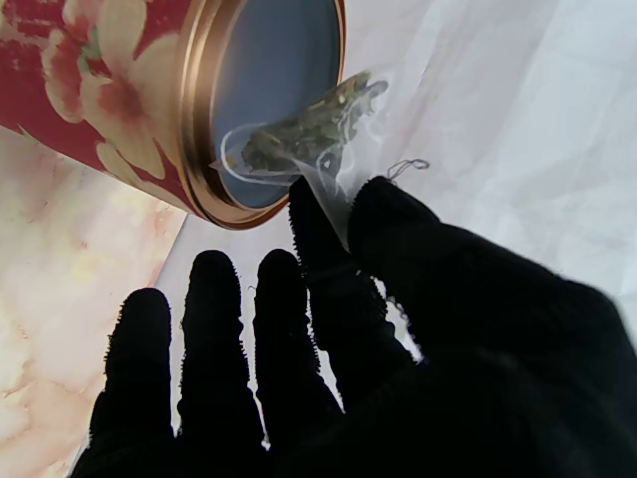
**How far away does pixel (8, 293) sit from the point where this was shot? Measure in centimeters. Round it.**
That's 23 centimeters.

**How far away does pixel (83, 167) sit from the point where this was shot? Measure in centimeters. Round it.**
That's 25 centimeters.

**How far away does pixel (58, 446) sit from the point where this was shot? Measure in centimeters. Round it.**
That's 32 centimeters.

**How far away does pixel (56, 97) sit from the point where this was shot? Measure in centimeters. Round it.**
That's 11 centimeters.

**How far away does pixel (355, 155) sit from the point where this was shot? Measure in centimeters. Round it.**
That's 11 centimeters.

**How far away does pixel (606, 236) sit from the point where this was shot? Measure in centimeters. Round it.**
That's 25 centimeters.

